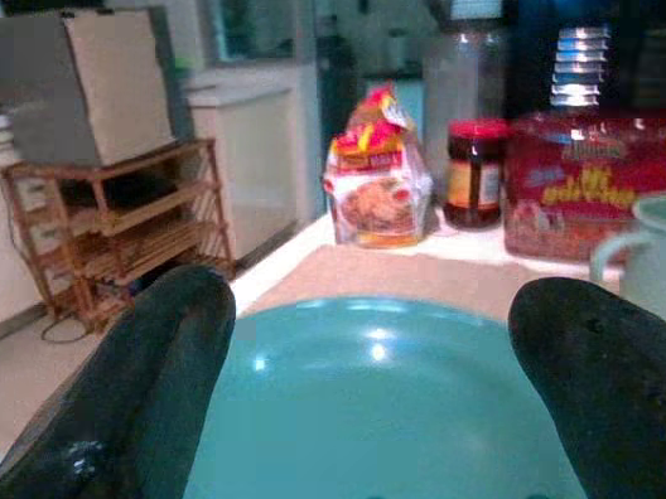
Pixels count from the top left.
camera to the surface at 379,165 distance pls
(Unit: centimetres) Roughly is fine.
49 centimetres
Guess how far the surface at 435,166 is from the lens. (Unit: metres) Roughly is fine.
0.56 metres
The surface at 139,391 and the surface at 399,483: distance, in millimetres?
195 millimetres
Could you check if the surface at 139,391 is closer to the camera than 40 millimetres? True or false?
False
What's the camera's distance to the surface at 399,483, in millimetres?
230 millimetres
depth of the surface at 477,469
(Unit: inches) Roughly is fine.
9 inches
